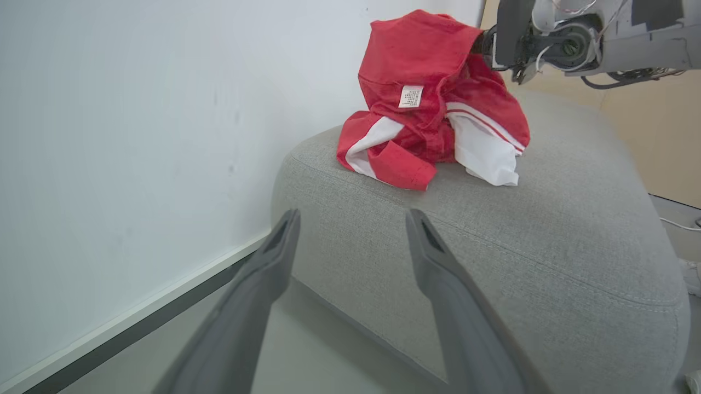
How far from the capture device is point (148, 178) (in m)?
0.390

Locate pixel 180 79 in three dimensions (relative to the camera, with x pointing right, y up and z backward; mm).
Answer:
(-256, 193, -378)

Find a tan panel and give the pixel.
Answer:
(667, 126)

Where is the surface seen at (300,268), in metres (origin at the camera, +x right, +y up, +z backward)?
(-0.088, -0.103, -0.450)

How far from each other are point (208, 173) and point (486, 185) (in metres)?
0.449

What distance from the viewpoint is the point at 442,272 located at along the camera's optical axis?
3.21 inches

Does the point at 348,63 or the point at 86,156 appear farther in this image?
the point at 348,63

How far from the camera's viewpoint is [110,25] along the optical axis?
0.966 feet

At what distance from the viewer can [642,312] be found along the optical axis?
224mm

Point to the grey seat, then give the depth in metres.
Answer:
(519,235), 0.276 metres

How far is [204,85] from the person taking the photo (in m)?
0.408

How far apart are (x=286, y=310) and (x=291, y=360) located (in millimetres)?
103

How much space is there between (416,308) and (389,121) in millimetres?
240

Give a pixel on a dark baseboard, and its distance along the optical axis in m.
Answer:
[143, 328], 0.456 m

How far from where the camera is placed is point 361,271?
0.362m

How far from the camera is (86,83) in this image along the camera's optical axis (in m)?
0.296

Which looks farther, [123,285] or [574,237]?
[123,285]

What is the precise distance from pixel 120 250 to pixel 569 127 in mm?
852

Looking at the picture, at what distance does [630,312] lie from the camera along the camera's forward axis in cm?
22.7

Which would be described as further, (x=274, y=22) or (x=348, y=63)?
(x=348, y=63)
